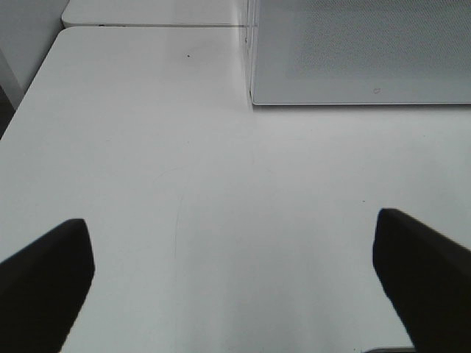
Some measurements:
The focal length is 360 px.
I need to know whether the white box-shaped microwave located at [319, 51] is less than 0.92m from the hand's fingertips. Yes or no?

yes

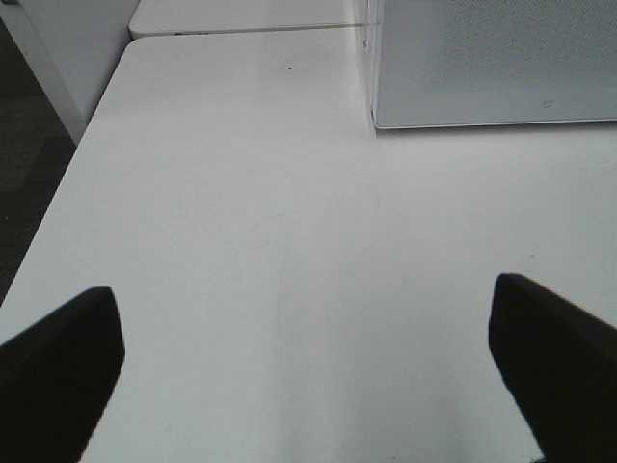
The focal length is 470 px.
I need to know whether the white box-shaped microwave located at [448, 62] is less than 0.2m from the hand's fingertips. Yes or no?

no

